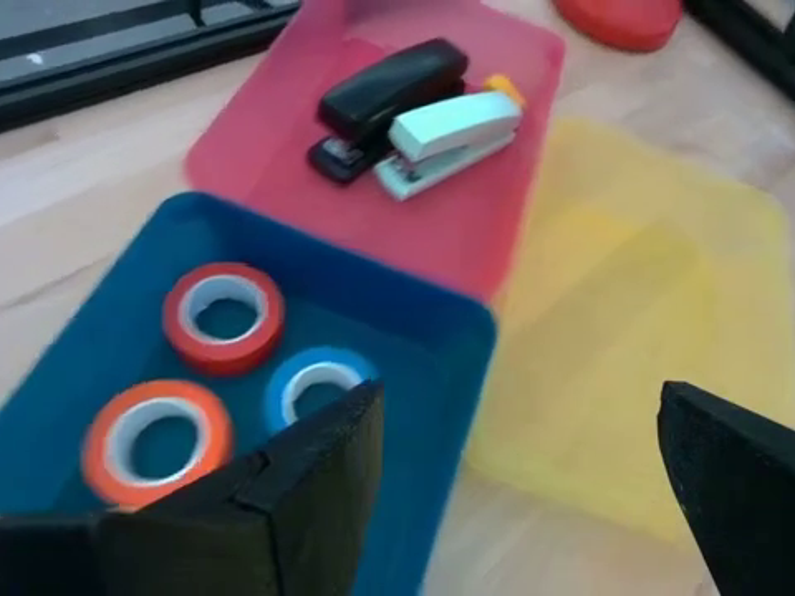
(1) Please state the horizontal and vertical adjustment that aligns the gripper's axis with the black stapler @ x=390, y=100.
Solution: 6.4 cm left; 6.1 cm up
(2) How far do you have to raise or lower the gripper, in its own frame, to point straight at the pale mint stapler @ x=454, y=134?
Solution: 3.9 cm up
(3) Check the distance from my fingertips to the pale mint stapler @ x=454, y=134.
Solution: 29.4 cm
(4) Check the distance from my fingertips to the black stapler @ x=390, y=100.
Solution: 30.6 cm
